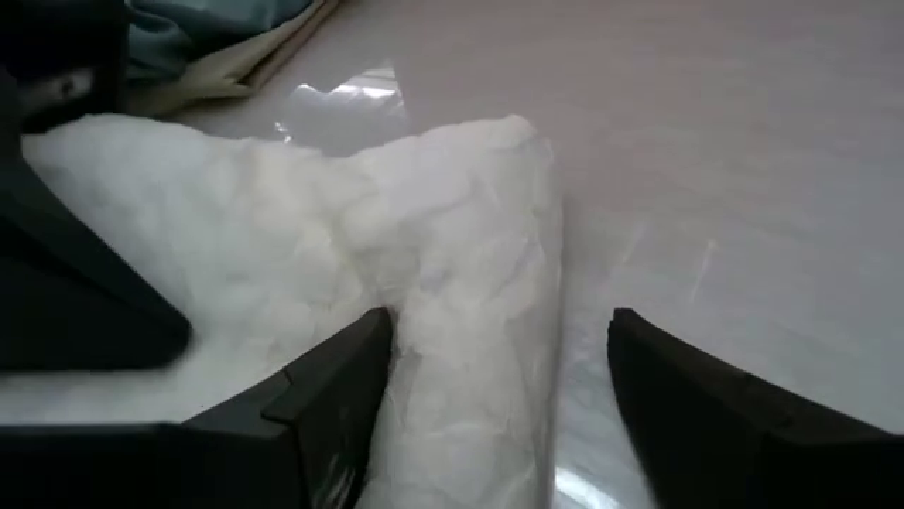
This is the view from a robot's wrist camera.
**Question:** How far is the white cloth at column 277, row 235 laterally from where the fingertips are?
[a] left 2 in [b] right 2 in
**Answer:** a

**Question:** Would the gripper still be short of the white cloth after advancing 2 in in the direction it points?
[a] Yes [b] No
**Answer:** b

